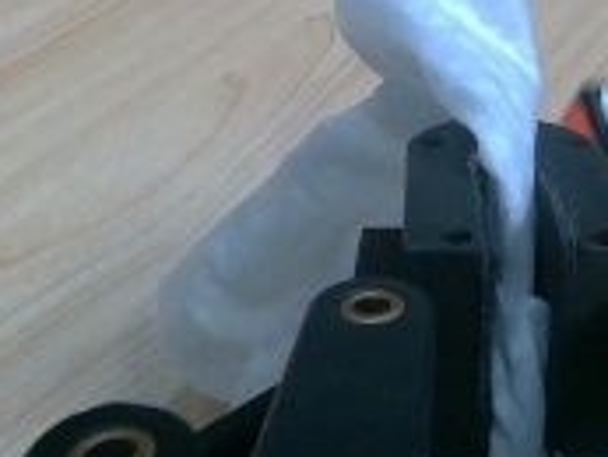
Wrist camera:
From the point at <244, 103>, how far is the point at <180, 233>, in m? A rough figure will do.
About 0.05 m apart.
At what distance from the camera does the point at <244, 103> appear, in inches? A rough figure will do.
I'd say 9 in.
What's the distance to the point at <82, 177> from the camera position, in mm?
It's 208 mm away.
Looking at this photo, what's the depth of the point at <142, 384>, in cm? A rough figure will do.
It's roughly 18 cm from the lens.
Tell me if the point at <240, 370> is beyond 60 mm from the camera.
yes
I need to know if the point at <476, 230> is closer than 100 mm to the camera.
yes
